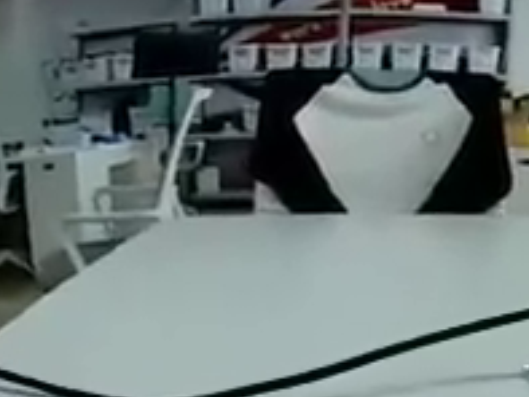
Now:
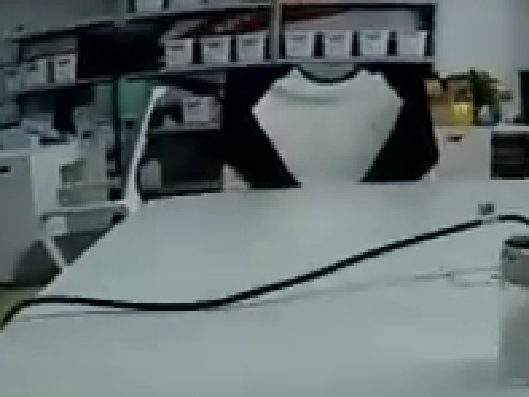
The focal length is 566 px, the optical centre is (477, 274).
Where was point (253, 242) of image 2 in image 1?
[262, 293]
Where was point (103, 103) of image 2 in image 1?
[159, 104]
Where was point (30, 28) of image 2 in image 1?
[93, 25]
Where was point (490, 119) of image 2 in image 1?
out of view
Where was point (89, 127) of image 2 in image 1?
[145, 128]
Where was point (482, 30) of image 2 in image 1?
out of view
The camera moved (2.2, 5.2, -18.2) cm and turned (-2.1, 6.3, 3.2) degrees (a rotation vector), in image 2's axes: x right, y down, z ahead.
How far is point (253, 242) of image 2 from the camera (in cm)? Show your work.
In image 1: (262, 293)
Lens distortion: too large to triangulate
Estimated depth ≈ 66.3 cm
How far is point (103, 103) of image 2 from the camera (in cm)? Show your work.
In image 1: (159, 104)
Lens distortion: too large to triangulate
Estimated depth ≈ 319.0 cm
